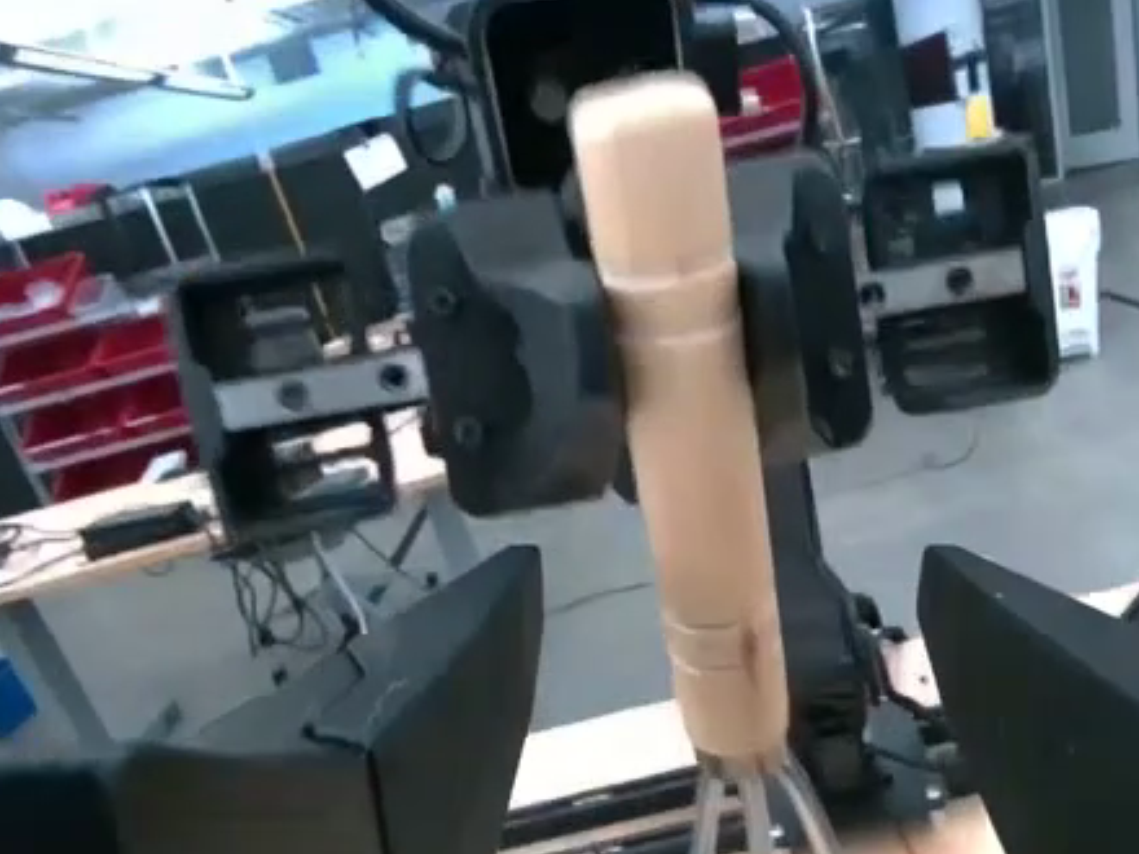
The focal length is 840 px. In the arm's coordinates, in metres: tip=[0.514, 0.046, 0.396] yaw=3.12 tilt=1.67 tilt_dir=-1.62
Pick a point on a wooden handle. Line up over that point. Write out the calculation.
Wooden handle: at (640, 117)
Where the gripper would land: (739, 591)
Offset right in the picture ≈ 0.002 m
Offset up in the picture ≈ -0.005 m, ignoring height (the point only appears above the landing spot because of the viewpoint)
Picture right, in the arm's axes = (cos(yaw), sin(yaw)) = (cos(3.12), sin(3.12)) = (-1.000, 0.022)
Picture up, in the arm's axes = (-sin(yaw), cos(yaw)) = (-0.022, -1.000)
Move = offset right · picture right + offset up · picture up = 0.002 · (-1.000, 0.022) + (-0.005) · (-0.022, -1.000) = (-0.002, 0.005) m
Goal = tip + move = (0.514, 0.046) + (-0.002, 0.005) = (0.512, 0.051) m
Distance to move = √((-0.002)² + 0.005²) = 0.005 m
Lined up before moving (within 0.02 m)? 0.005 < 0.02, so yes
